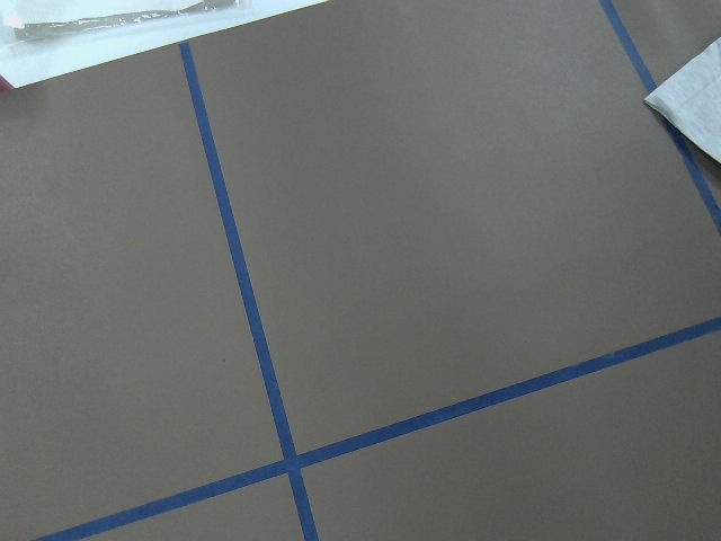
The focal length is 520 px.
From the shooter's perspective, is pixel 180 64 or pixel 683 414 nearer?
pixel 683 414

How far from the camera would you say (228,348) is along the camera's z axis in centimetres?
42.9

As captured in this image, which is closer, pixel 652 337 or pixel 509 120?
pixel 652 337

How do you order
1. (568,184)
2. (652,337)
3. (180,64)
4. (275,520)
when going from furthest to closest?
1. (180,64)
2. (568,184)
3. (652,337)
4. (275,520)

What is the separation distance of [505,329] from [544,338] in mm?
32

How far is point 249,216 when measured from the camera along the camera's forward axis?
0.457 meters

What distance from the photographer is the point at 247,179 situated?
0.467 meters

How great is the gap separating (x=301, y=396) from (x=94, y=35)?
0.515 m

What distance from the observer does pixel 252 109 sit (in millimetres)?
484

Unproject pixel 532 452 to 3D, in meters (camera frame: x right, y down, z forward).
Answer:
(0.132, 0.138, 0.404)

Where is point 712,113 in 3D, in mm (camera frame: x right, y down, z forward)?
(319, -146, 473)

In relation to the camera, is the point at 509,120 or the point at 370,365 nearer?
the point at 370,365

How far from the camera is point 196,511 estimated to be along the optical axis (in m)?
0.399

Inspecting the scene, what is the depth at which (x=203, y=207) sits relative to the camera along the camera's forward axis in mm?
461

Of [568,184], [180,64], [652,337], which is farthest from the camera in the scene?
[180,64]

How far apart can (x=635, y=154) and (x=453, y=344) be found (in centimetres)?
23.8

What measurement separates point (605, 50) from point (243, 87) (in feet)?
1.124

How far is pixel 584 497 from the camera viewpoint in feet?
1.298

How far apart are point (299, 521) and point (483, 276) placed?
0.793 ft

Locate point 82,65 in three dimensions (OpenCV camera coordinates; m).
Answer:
(-0.330, -0.246, 0.619)

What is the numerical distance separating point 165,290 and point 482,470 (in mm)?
296

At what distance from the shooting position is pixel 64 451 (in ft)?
1.349

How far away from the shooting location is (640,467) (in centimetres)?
40.0
